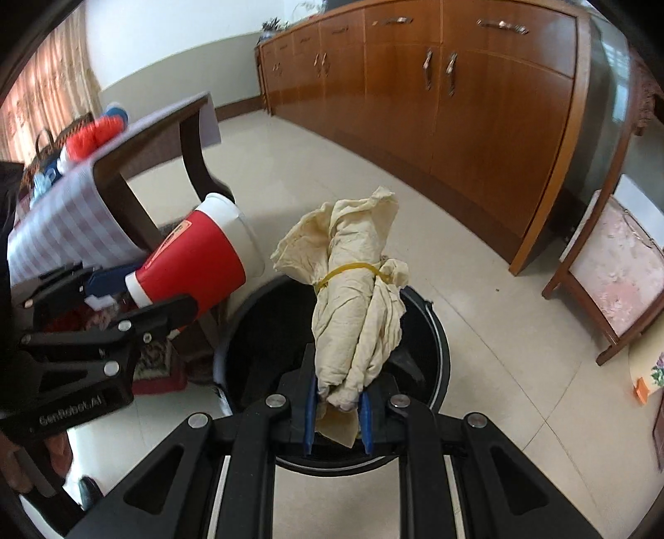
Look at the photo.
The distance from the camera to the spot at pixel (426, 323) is 26.0 centimetres.
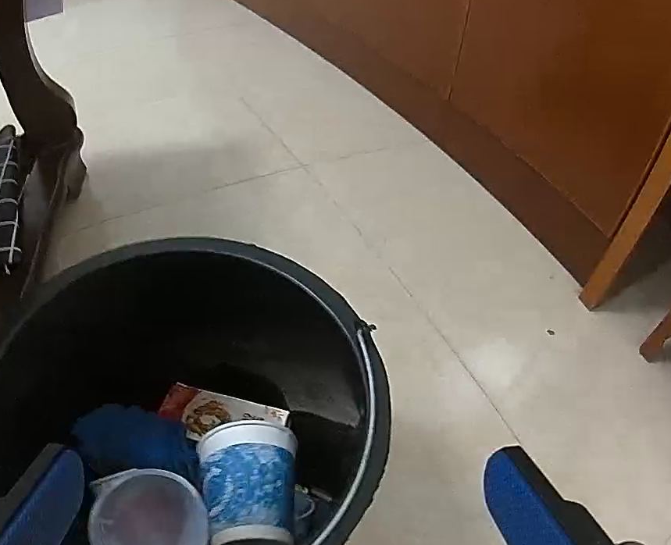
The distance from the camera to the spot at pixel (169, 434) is 34.2 centimetres.
